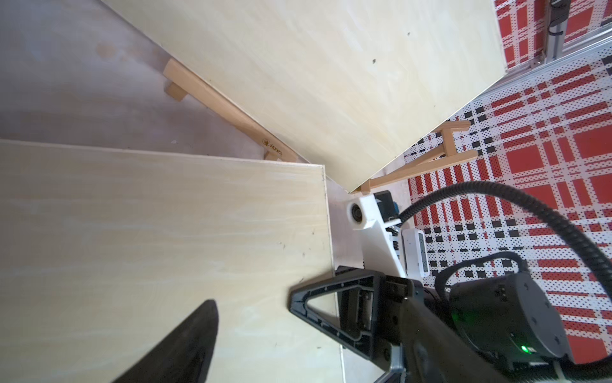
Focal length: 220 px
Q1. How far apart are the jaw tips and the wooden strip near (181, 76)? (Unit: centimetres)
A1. 26.5

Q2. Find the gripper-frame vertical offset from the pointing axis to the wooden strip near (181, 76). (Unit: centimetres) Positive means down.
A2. -8.5

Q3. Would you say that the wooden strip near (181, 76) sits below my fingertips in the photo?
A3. no

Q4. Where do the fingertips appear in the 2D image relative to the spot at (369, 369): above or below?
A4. above

